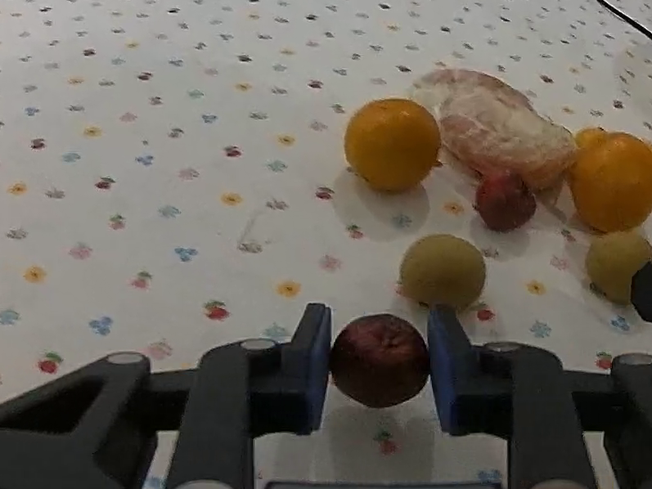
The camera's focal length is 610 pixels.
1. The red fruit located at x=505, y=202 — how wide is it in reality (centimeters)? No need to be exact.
2 centimeters
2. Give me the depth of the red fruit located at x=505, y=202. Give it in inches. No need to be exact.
9 inches from the camera.
